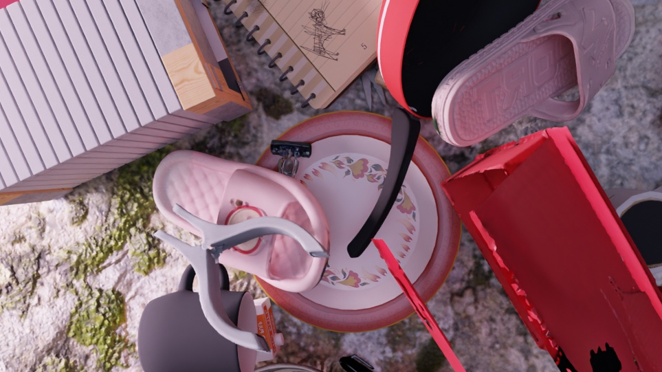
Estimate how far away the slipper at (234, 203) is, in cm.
62.0
